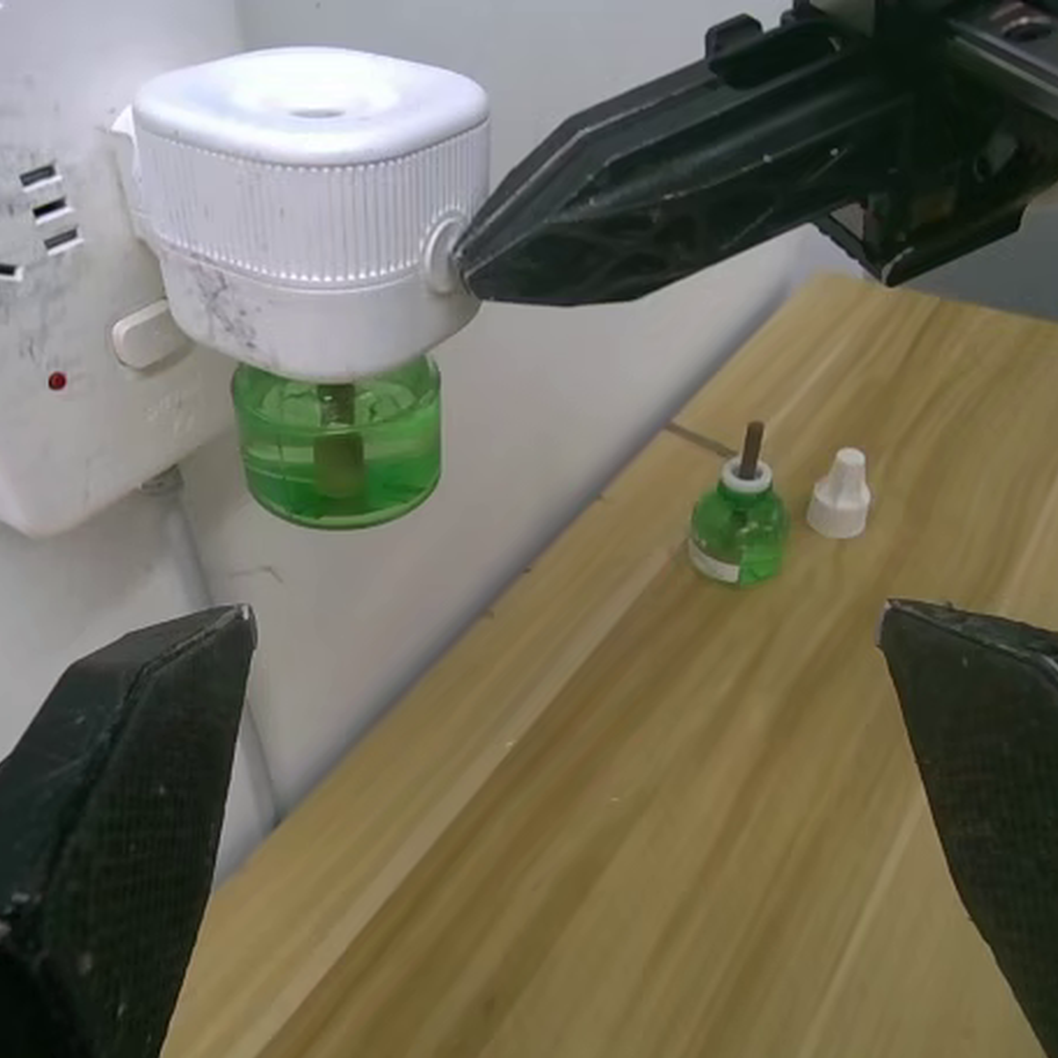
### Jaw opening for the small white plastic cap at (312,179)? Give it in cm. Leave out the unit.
5.8

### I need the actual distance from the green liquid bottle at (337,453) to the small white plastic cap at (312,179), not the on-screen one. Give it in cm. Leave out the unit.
5.2

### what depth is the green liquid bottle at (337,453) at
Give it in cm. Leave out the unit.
17.2

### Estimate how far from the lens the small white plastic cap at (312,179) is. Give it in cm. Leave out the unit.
13.5

